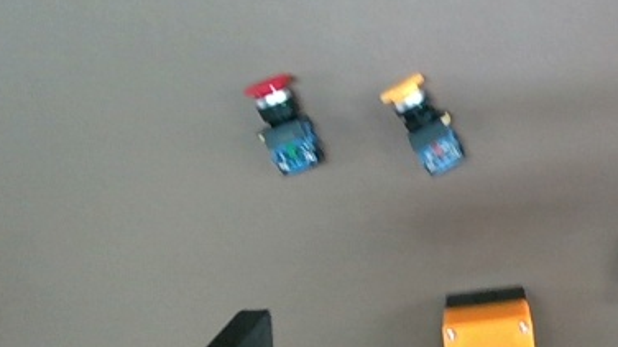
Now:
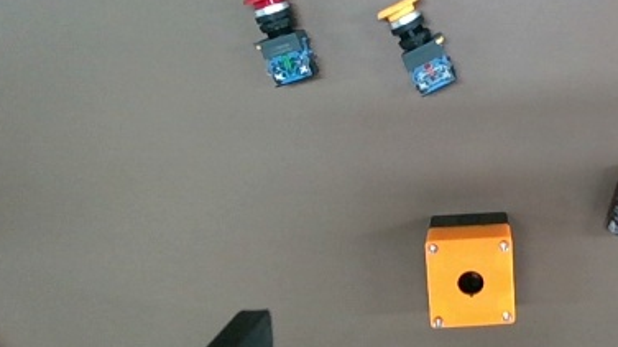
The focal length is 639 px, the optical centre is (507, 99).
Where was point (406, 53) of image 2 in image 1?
[412, 134]
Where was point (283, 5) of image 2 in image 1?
[284, 92]
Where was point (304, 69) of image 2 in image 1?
[309, 157]
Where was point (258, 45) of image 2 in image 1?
[261, 134]
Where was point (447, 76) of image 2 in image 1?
[456, 155]
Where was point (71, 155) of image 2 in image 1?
[75, 256]
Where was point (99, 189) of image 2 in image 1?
[105, 289]
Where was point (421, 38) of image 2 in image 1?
[427, 118]
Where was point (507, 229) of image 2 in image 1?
[525, 307]
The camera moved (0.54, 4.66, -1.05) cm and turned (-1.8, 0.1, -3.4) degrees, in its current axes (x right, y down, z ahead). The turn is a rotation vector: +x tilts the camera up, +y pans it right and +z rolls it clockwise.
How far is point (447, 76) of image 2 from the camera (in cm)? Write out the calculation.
In image 1: (456, 155)
Lens distortion: small
Corrected for the turn = (456, 155) rotated by (1.8, -0.1, 3.4) degrees = (452, 132)
Parallax in y = 132 - 76 = 56 px
Pixels from centre = 132 - 99 = 33 px
Depth = (focal length * move down - pixels from centre * move ahead) / parallax = (639 * 4.66 - 33 * (-1.05)) / 56 = (2977.74 - (-34.65)) / 56 = 3012.39 / 56 = 53.8 cm
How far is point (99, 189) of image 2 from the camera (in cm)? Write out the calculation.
In image 1: (105, 289)
Lens distortion: small
Corrected for the turn = (105, 289) rotated by (1.8, -0.1, 3.4) degrees = (97, 244)
Parallax in y = 244 - 189 = 55 px
Pixels from centre = 244 - 99 = 145 px
Depth = (focal length * move down - pixels from centre * move ahead) / parallax = (639 * 4.66 - 145 * (-1.05)) / 55 = (2977.74 - (-152.25)) / 55 = 3129.99 / 55 = 56.9 cm
